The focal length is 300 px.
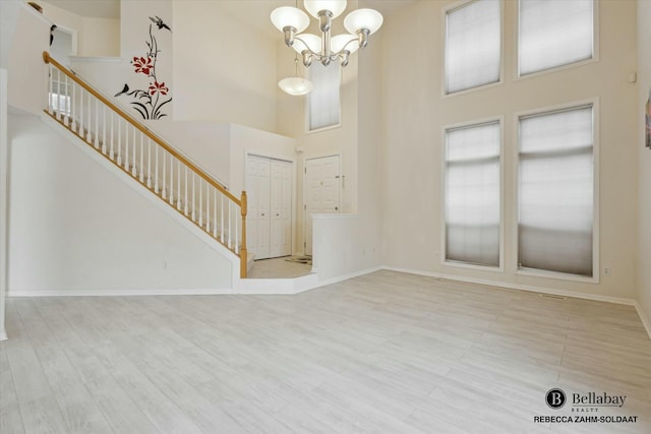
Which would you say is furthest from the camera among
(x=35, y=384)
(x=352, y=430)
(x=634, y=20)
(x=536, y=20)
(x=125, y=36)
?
(x=125, y=36)

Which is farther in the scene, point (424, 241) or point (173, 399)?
point (424, 241)

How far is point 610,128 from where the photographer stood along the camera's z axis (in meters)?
4.26

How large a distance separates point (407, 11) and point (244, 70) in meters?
3.97

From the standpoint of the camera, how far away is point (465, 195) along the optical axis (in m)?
5.68

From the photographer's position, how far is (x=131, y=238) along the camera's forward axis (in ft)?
15.2

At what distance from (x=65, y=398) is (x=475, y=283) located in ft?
18.6

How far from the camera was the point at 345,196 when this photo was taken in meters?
6.38

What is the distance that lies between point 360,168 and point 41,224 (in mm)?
5465

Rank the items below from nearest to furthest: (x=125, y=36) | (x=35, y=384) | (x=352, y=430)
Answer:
(x=352, y=430), (x=35, y=384), (x=125, y=36)

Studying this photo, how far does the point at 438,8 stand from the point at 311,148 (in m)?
3.80

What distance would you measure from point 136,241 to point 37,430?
10.7ft

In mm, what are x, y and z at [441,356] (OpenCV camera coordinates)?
(1067, 1276, 2705)

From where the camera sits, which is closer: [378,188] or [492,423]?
[492,423]

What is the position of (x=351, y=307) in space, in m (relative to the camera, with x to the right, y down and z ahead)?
(0.36, 1.25, 4.08)

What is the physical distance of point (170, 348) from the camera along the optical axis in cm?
282

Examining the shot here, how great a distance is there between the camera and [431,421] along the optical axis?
1.85m

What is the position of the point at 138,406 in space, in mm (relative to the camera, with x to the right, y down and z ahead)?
(-1246, 1263, 1973)

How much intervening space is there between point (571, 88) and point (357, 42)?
133 inches

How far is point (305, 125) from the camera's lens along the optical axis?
23.8 feet

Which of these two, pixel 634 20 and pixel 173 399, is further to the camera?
pixel 634 20

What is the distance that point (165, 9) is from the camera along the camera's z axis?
6.09m

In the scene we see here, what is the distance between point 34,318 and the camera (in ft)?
11.7
